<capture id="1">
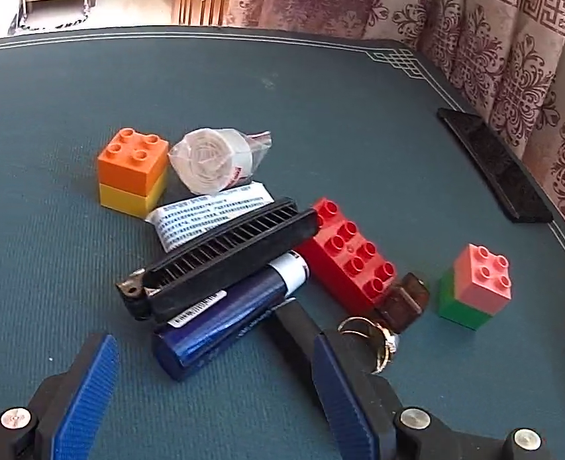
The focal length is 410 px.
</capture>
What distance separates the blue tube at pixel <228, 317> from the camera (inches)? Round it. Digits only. 7
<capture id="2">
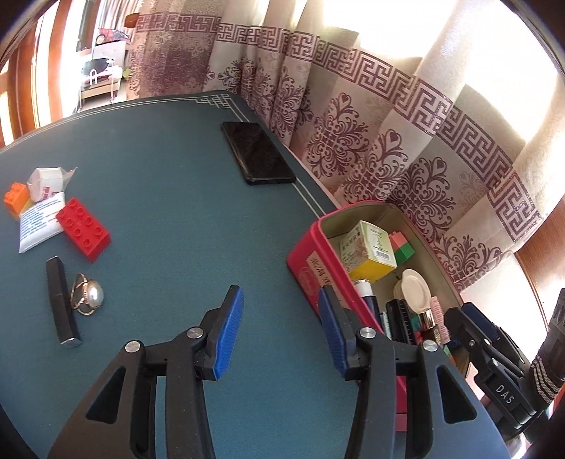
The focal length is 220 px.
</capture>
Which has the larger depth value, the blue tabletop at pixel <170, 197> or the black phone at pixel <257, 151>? black phone
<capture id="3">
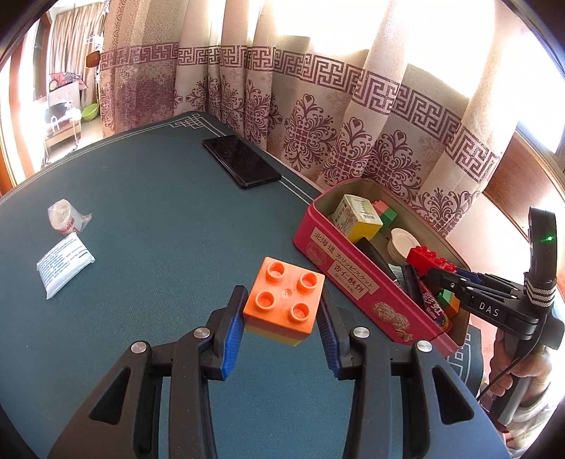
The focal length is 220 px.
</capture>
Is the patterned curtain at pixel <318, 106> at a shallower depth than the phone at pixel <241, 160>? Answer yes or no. Yes.
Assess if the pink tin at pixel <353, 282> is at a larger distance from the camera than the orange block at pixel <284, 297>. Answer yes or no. Yes.
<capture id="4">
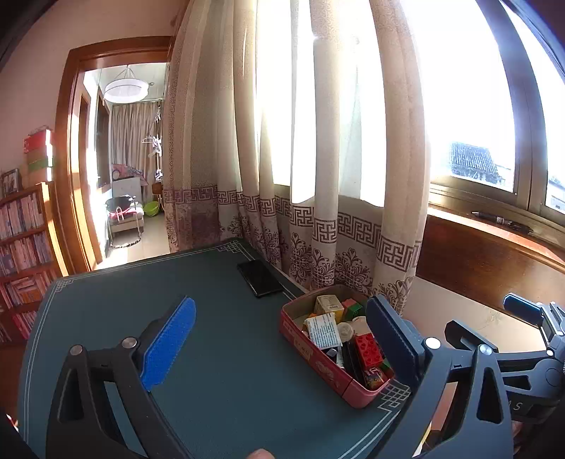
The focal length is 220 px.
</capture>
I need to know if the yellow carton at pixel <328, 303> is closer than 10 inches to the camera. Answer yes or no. No.
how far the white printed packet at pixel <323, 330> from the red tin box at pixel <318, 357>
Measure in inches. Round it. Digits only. 2
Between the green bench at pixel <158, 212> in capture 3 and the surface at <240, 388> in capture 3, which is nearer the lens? surface at <240, 388> in capture 3
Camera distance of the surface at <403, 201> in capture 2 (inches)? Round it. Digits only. 11
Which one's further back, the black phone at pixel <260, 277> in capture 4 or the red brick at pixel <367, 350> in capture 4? black phone
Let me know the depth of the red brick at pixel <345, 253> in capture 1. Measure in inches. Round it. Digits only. 9
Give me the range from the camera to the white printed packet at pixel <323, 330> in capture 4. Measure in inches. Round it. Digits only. 14
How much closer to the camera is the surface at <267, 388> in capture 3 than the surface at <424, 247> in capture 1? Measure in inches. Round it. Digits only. 5
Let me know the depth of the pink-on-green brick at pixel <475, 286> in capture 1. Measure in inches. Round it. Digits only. 9
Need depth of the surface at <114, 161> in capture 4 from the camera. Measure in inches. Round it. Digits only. 139
